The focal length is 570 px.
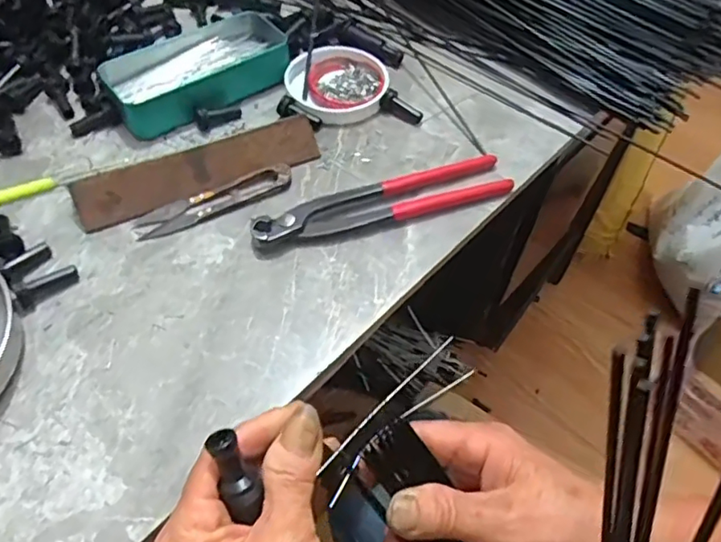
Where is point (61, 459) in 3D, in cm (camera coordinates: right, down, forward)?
(-16.5, 10.4, 32.3)

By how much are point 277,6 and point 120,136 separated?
0.233m

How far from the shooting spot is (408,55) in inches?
21.25

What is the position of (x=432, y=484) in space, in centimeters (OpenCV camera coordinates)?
(3.5, 10.4, 28.1)

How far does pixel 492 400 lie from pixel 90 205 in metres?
0.955

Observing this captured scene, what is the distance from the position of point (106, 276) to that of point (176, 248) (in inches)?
1.93

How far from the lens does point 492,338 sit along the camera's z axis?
1.114m

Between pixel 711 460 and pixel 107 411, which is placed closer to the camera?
pixel 107 411

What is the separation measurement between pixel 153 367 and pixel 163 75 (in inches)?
10.97

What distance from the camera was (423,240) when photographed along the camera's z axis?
417 mm

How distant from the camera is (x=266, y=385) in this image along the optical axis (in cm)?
34.9

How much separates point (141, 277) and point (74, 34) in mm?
292

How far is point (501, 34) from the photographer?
21.51 inches

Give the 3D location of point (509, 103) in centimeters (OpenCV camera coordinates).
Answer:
(13.6, -15.3, 51.6)

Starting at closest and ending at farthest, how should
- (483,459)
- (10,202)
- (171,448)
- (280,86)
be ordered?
(483,459), (171,448), (10,202), (280,86)

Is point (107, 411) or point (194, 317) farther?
point (194, 317)

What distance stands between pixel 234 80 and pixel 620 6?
0.360m

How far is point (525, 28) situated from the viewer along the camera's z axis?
0.543 metres

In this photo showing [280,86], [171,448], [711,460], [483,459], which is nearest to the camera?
[483,459]

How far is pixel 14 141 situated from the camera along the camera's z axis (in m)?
0.462

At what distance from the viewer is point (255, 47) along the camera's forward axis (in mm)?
528

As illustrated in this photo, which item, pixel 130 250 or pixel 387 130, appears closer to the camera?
pixel 130 250

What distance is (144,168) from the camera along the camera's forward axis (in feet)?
1.379
